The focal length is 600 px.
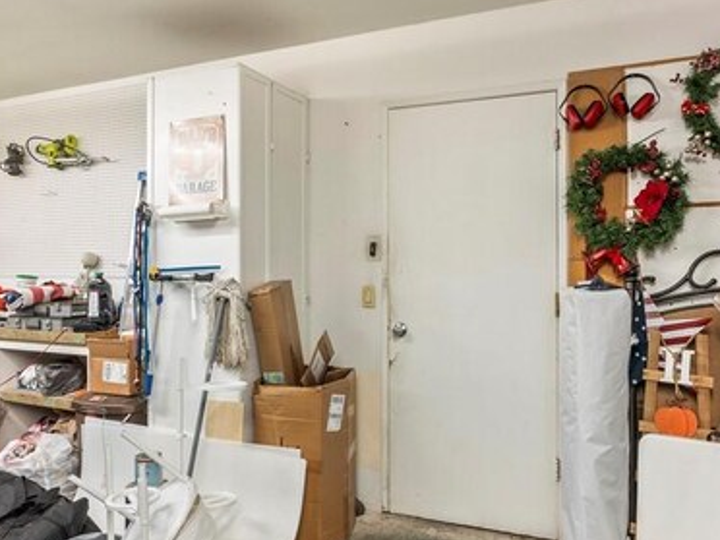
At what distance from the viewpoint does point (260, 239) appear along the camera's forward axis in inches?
123

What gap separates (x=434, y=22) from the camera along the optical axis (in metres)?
3.23

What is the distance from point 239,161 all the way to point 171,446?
1.43 m

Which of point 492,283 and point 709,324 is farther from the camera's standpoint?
point 492,283

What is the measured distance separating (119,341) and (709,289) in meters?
2.89

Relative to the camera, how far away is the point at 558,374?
2.84 m

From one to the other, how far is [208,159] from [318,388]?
1.24 m

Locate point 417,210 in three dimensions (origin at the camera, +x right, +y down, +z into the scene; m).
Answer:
(0.32, -0.32, 3.27)

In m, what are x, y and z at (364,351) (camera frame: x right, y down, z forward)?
(0.03, 0.46, 3.40)

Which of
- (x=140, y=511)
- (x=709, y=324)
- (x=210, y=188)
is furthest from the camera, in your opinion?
(x=210, y=188)

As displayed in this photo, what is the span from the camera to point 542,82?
9.77ft

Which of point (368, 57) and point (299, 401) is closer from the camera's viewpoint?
point (299, 401)

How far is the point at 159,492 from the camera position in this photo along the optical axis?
90.3 inches

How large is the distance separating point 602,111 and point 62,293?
136 inches

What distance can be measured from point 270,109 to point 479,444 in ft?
6.84

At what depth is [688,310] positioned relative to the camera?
2609 mm

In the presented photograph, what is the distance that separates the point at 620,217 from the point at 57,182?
381cm

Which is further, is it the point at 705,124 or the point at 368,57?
the point at 368,57

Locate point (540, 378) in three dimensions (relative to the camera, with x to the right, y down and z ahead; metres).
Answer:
(0.91, 0.55, 2.96)

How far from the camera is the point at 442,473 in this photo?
10.5ft

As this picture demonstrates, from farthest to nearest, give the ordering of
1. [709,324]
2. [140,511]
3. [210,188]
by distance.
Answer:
[210,188] → [709,324] → [140,511]

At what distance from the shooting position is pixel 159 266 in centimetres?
320

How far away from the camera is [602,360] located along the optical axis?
2.50m
